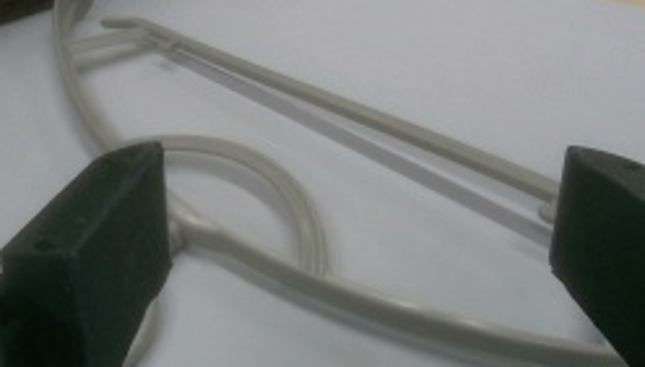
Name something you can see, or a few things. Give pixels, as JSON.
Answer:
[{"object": "hanger", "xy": [253, 165]}]

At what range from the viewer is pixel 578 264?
97mm

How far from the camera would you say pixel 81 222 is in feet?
0.236

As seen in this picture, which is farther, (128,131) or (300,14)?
(300,14)

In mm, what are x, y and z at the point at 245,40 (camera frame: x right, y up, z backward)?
(-49, 91, -353)

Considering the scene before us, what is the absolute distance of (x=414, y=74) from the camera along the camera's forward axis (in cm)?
32.6

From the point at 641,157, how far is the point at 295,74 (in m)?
0.184

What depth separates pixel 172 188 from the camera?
25.4 cm

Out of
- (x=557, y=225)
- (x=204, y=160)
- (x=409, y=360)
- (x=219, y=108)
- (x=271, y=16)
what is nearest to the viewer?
(x=557, y=225)

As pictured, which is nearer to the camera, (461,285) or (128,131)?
(461,285)

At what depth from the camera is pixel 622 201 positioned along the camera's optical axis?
0.281 feet

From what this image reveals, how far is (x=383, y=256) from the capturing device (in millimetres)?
228

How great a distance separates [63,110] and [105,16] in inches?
4.32

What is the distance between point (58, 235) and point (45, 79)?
287 millimetres

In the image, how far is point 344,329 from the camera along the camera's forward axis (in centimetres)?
20.3

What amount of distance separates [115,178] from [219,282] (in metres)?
0.139

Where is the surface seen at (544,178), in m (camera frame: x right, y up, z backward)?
(0.098, 0.003, -0.252)

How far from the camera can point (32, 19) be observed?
14.59 inches
